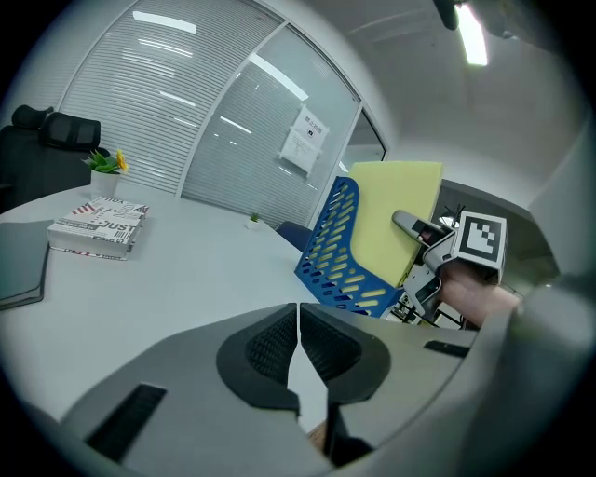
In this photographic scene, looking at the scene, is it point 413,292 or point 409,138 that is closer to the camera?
point 413,292

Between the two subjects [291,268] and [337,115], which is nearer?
[291,268]

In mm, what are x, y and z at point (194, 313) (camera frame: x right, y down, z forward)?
(-143, 107, 154)

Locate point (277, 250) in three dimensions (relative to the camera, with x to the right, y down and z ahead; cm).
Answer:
(-7.9, 5.4, 53.9)

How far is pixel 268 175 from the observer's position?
974 millimetres

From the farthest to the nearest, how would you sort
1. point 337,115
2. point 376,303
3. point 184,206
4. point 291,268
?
point 337,115
point 184,206
point 291,268
point 376,303

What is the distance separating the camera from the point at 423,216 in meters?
0.192

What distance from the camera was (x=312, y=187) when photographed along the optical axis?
1.237 meters

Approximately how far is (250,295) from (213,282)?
0.241 feet

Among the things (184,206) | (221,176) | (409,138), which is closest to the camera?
(184,206)

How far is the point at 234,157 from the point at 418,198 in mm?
966

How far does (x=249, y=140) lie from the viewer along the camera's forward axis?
795 millimetres

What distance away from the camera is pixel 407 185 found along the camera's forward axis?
22.3 centimetres

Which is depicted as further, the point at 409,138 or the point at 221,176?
the point at 409,138

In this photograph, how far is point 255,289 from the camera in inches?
10.51

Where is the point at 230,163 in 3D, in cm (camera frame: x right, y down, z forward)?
(-43.0, -46.9, 79.7)

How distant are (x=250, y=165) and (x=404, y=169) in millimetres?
904

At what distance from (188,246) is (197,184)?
65.0 centimetres

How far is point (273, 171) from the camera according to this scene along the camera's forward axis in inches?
38.65

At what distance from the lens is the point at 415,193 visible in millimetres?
208

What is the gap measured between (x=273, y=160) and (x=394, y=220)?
960mm

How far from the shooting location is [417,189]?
0.207 metres

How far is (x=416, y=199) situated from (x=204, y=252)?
0.468m
